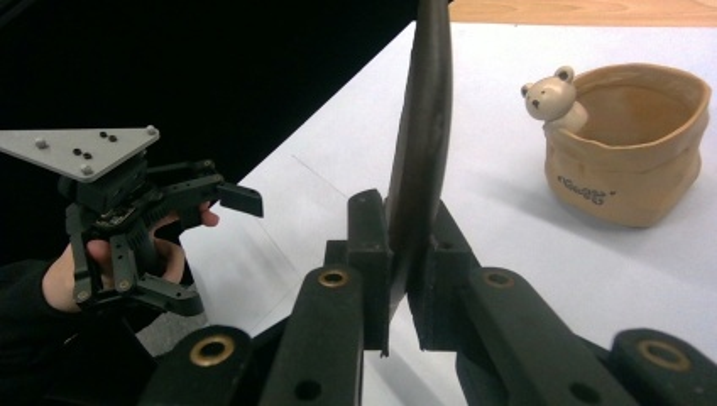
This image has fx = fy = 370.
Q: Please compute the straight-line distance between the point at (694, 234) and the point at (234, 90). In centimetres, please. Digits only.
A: 104.8
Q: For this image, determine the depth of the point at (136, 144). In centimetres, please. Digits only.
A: 24.6
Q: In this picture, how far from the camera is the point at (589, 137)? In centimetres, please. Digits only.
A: 26.3
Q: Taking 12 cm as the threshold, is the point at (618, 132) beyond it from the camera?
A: yes
